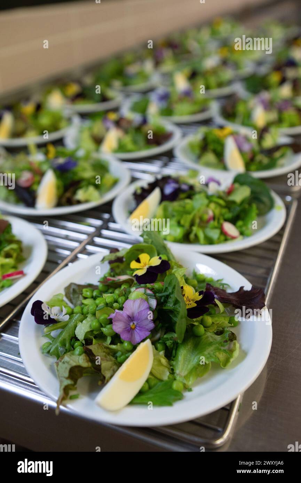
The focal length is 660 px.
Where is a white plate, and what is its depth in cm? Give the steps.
Position in the image: (141, 414)
Edges: (21, 346), (266, 358)
Span in pixels = sqrt((266 - 21)^2 + (358 - 346)^2) = 245 px
Real span: about 20.2 cm
Distance from the camera = focal length * real span / span in pixels = 660 * 20.2 / 245 = 54.4 cm
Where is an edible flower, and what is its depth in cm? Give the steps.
Position in the image: (133, 320)
Edges: (128, 340), (138, 298)
Span in pixels = sqrt((138 - 128)^2 + (340 - 298)^2) = 43 px
Real span: about 3.6 cm
Distance from the camera = focal length * real span / span in pixels = 660 * 3.6 / 43 = 55.3 cm
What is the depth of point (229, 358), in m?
0.550
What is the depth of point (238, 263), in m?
0.723
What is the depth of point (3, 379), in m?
0.562
